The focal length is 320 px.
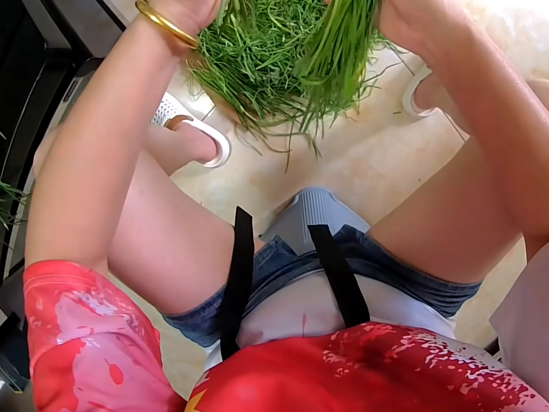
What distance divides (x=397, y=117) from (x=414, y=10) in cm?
54.1

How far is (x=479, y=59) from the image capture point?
168 mm

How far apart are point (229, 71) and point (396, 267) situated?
0.511 metres

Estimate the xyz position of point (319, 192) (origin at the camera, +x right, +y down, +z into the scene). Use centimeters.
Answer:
(10.3, -3.1, 72.4)

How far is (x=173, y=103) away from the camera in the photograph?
64.4 centimetres

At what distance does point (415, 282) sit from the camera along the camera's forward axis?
0.367 metres

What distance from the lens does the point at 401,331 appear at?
0.787 feet

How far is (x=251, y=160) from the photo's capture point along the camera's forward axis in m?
0.723

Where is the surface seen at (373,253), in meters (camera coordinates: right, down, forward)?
(0.133, 0.067, 0.415)

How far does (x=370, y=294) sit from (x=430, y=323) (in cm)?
9.3

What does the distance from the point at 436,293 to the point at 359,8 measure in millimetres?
345

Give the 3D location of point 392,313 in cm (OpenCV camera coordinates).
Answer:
(12.9, 12.9, 33.2)

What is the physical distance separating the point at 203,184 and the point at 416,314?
0.560 metres

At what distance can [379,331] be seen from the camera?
243mm

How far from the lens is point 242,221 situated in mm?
454

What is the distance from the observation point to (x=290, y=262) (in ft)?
1.490

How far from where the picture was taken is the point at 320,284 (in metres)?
0.370
